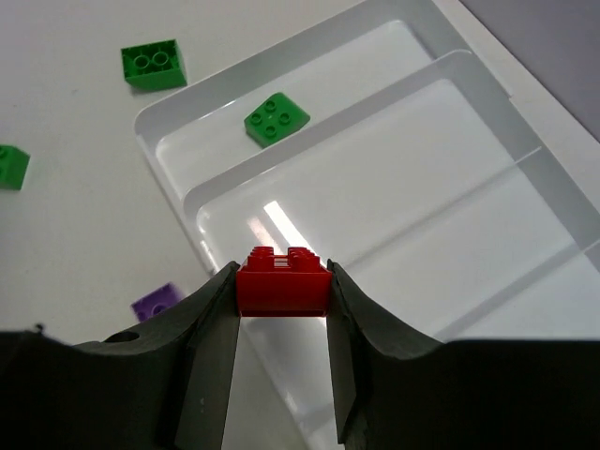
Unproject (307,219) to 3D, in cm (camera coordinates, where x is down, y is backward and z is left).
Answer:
(-0.9, -29.6, -0.5)

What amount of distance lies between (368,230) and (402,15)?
0.683 feet

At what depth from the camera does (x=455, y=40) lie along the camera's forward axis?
0.306 metres

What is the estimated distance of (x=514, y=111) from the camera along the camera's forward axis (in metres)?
0.288

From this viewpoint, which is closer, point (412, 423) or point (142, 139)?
point (412, 423)

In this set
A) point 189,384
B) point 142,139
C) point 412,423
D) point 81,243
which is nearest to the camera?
point 412,423

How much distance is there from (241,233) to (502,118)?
0.235 metres

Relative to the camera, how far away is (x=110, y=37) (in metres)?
0.338

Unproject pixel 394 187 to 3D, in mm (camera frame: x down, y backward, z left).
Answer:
(-36, -304, -78)

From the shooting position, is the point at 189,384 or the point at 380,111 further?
the point at 380,111

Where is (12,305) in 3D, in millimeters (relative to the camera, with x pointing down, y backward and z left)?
(57, -278, 220)

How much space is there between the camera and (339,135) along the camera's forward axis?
0.315 metres

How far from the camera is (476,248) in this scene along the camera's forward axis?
0.962 ft

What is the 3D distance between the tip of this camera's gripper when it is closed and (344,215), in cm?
15.6

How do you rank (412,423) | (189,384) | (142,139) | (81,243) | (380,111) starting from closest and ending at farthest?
(412,423), (189,384), (142,139), (81,243), (380,111)

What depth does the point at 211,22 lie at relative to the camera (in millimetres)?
345

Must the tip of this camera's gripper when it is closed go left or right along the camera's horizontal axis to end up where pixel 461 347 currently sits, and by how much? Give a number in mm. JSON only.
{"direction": "right", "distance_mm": 21}

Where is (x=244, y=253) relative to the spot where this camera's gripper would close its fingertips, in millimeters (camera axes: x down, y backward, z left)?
(2, -139, 38)

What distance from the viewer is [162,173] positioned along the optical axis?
29.8cm

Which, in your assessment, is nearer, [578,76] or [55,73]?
[578,76]

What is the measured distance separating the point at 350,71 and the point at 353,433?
31.6 cm

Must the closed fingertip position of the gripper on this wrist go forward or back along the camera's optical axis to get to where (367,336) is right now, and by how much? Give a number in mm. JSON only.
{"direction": "back", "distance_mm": 73}

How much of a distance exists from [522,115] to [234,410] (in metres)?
0.313

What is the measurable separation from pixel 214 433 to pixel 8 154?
306mm

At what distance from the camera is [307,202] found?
0.299 m

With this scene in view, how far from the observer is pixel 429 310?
0.281 meters

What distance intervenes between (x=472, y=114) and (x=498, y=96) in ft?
0.097
